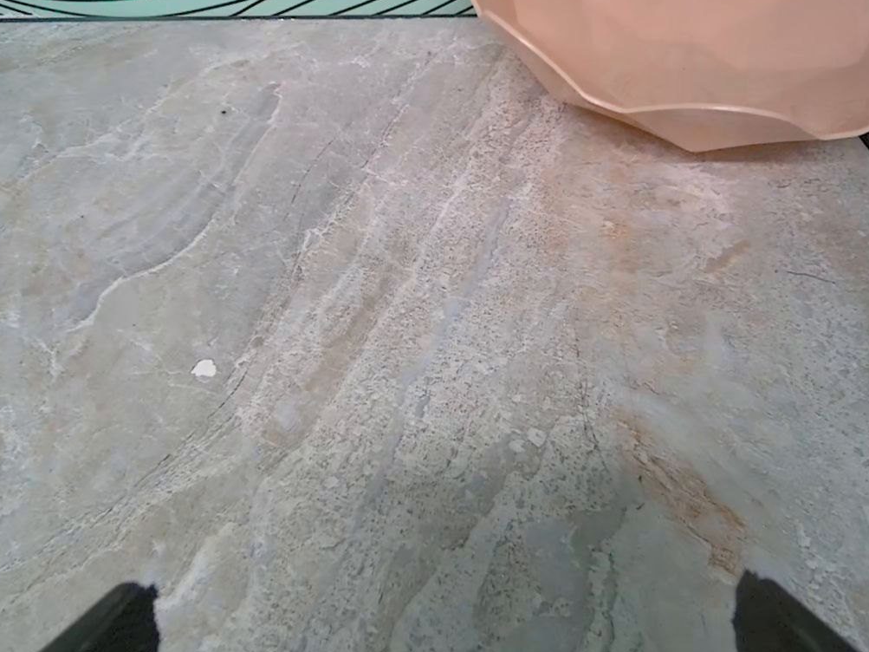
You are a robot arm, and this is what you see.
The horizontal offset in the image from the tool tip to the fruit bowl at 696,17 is 165mm to the right.
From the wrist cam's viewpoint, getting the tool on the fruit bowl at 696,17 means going up.
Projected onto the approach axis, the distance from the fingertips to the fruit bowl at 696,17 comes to 334mm.
